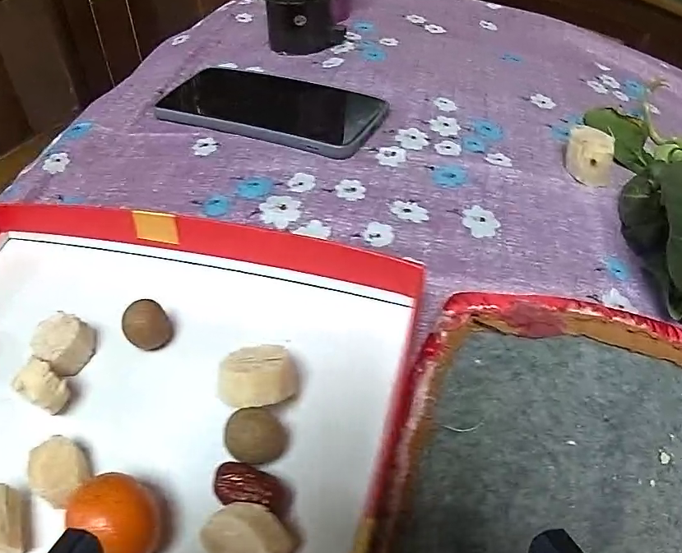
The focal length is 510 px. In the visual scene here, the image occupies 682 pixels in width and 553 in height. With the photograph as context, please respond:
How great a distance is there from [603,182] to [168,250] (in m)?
0.28

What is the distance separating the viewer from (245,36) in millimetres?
463

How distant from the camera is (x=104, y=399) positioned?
0.20 meters

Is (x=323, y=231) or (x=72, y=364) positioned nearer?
(x=72, y=364)

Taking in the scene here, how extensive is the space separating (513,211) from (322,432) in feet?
0.59

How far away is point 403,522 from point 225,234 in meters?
0.15

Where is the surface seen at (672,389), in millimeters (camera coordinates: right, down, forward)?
(162, 46, 205)

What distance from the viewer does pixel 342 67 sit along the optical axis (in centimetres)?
41.2

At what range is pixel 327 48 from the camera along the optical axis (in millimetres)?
440

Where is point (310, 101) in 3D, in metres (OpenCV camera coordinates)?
(-0.020, -0.129, 0.354)

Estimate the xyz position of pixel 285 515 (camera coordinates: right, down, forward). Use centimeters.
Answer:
(-2.0, 8.7, 17.0)

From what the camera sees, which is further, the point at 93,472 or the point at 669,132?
the point at 669,132

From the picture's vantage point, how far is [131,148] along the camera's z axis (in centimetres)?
33.6

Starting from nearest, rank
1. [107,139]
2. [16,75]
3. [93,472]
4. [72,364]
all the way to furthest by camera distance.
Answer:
1. [93,472]
2. [72,364]
3. [107,139]
4. [16,75]

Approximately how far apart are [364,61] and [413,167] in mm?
163

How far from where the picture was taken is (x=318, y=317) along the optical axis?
231 millimetres

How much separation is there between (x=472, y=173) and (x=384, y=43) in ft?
0.72

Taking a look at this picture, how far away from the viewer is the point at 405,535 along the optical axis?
16.3 cm

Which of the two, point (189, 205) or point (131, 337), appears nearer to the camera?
point (131, 337)

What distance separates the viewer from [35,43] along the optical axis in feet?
2.55

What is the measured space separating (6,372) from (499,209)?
0.933ft

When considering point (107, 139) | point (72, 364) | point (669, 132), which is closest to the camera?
point (72, 364)

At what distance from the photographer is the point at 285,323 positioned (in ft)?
0.75
